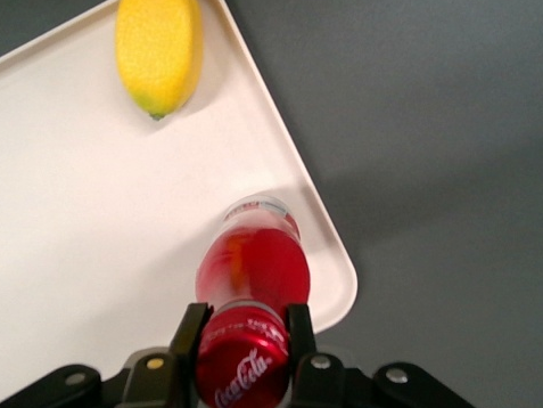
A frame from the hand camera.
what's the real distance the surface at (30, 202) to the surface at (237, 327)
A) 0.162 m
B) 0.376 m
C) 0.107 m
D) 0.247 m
D)
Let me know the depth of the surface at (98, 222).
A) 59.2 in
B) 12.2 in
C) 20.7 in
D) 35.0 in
B)
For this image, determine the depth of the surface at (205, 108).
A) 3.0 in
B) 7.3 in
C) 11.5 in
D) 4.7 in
C)
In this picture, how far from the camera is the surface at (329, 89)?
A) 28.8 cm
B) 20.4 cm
A)
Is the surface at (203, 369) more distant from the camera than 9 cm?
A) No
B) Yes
B)
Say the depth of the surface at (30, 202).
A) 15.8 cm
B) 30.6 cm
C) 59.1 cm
B)
